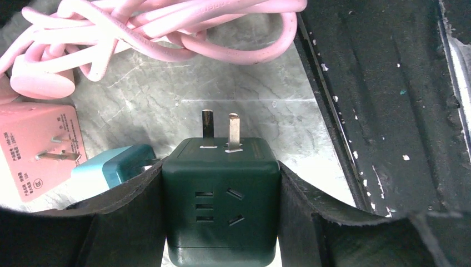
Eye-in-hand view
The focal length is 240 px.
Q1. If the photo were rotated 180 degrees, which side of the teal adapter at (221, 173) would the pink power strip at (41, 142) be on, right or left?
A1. Right.

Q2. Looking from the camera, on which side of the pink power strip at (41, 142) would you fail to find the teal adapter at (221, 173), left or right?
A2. Left.

